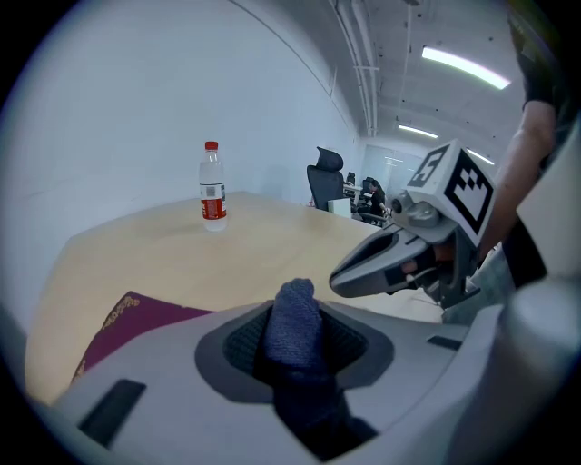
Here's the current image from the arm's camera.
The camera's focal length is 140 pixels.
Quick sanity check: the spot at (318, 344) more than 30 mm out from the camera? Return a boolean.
True
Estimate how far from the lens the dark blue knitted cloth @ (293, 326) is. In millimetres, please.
Around 73 mm
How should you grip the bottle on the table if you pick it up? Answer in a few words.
Gently around its body, keeping it upright
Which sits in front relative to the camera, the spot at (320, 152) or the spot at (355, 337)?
The spot at (355, 337)
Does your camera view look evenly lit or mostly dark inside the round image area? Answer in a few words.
Fairly evenly lit
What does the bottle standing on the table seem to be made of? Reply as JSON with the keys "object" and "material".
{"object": "bottle", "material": "clear plastic"}
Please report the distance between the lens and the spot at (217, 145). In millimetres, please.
Around 283 mm
